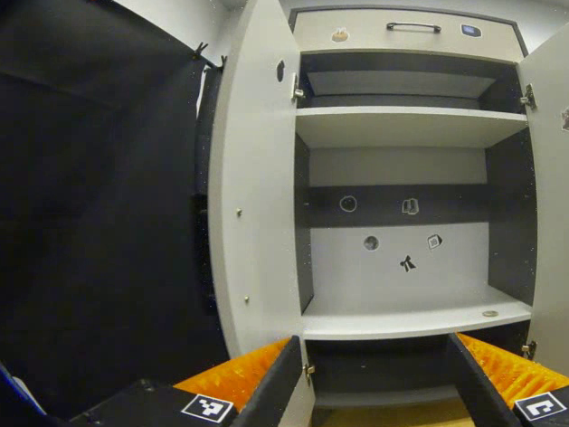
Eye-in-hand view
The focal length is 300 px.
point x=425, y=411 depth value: 48.5 centimetres
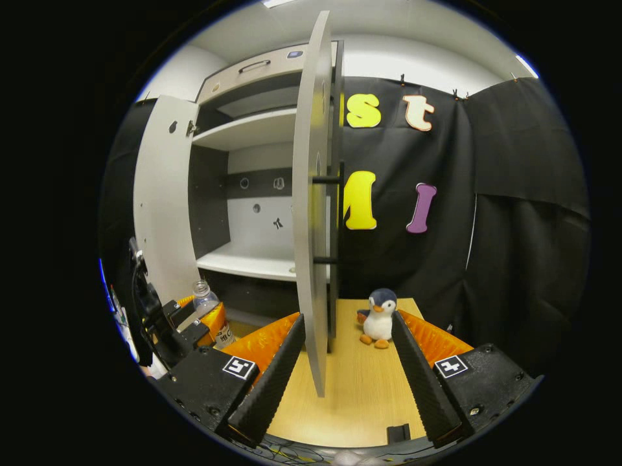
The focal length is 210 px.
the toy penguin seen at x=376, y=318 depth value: 66.1 centimetres
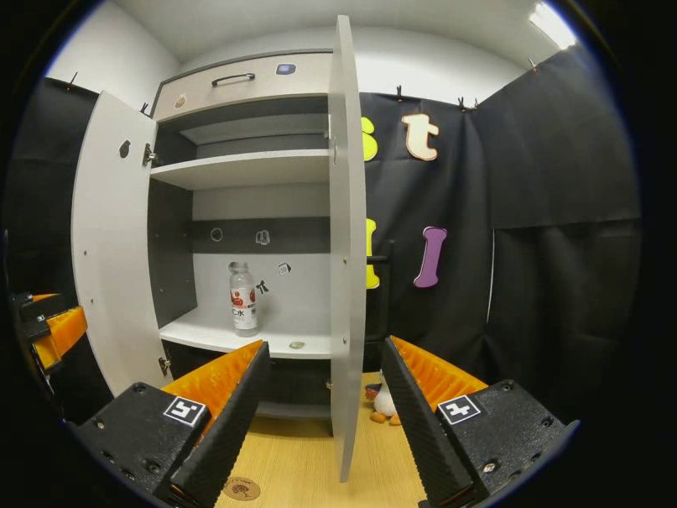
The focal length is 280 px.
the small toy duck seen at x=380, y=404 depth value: 69.3 centimetres
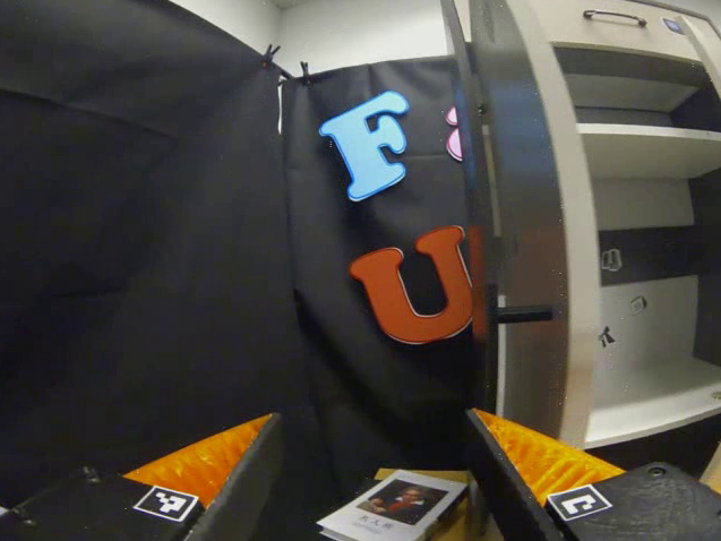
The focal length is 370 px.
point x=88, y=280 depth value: 49.1 centimetres
